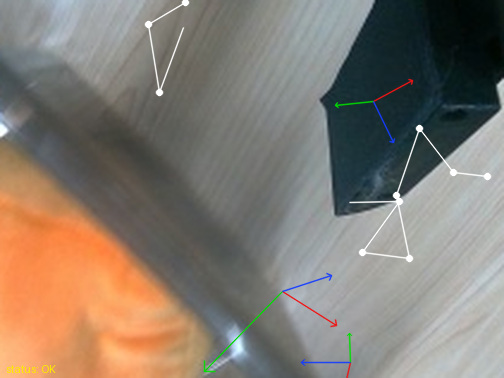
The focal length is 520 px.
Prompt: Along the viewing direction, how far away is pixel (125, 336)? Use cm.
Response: 19.1

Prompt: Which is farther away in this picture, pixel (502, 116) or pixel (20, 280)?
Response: pixel (502, 116)

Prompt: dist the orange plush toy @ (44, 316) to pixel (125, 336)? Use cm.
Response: 3.1

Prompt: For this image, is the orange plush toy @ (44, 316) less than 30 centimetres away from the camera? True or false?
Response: True.

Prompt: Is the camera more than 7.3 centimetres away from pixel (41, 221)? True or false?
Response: True.

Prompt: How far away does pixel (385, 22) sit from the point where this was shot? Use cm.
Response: 8.4

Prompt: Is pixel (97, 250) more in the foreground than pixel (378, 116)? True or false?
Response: False.

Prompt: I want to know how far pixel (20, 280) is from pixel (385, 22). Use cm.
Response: 15.3

